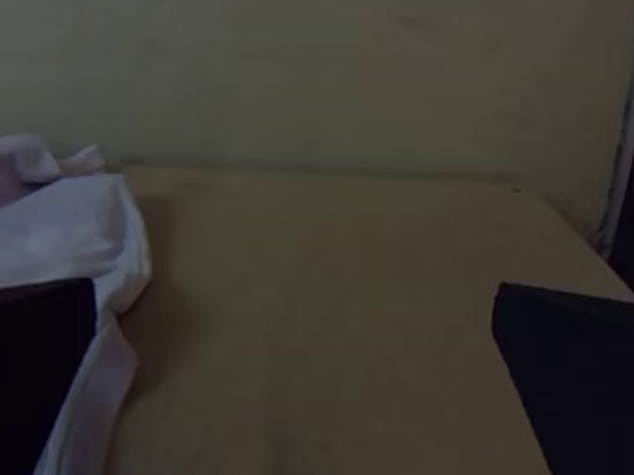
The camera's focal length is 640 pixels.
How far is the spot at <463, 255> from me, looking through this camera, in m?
0.442 m from the camera.
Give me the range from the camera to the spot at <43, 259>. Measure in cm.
Roughly 37.8 cm from the viewpoint.
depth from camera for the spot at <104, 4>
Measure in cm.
Somewhere near 50.9 cm.
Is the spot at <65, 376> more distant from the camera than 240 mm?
no
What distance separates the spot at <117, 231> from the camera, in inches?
About 16.1 in from the camera.
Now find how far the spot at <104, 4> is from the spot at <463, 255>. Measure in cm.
roughly 36.7 cm
